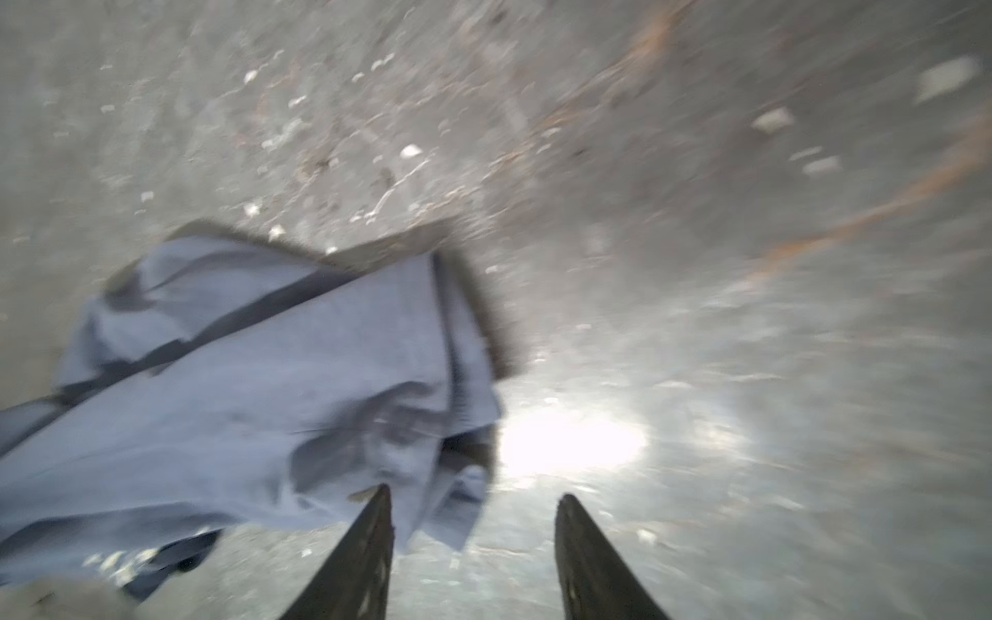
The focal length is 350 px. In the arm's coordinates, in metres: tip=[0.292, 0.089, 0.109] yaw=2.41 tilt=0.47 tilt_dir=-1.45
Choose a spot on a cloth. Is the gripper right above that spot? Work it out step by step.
Cloth: at (263, 382)
Spot straight below the gripper: (539, 379)
Offset right in the picture ≈ -0.161 m
Offset up in the picture ≈ -0.010 m
Picture right, in the arm's axes = (cos(yaw), sin(yaw)) = (cos(2.41), sin(2.41)) = (-0.744, 0.668)
Picture up, in the arm's axes = (-sin(yaw), cos(yaw)) = (-0.668, -0.744)
Move = offset right × picture right + offset up × picture up = -0.161 × (-0.744, 0.668) + (-0.010) × (-0.668, -0.744) = (0.126, -0.100) m
Target = tip + move = (0.292, 0.089) + (0.126, -0.100) = (0.418, -0.011) m
Distance to move = √(0.126² + (-0.100)²) = 0.161 m
Lined up (within 0.02 m)? 0.161 ≥ 0.02, so no
